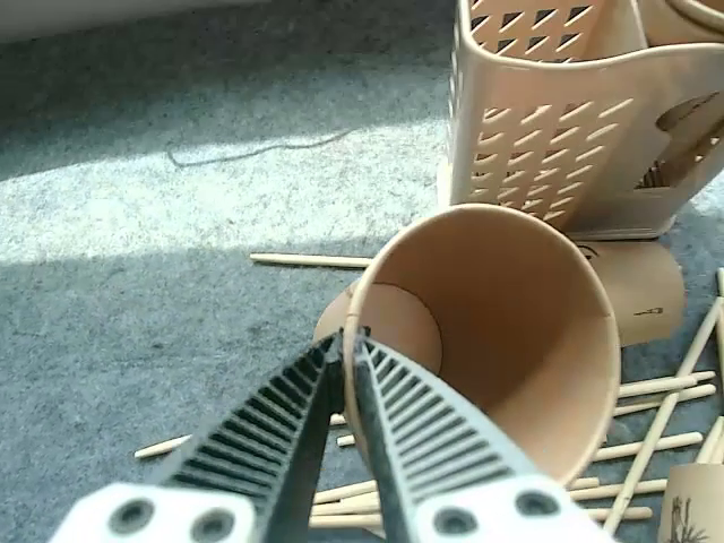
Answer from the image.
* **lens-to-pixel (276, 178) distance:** 360 mm.
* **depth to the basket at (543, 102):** 200 mm.
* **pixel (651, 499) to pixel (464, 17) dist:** 246 mm.
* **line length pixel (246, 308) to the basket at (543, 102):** 211 mm.
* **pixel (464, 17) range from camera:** 184 mm.
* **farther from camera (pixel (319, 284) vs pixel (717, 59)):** Pixel (319, 284).
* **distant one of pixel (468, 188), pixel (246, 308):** Pixel (246, 308).
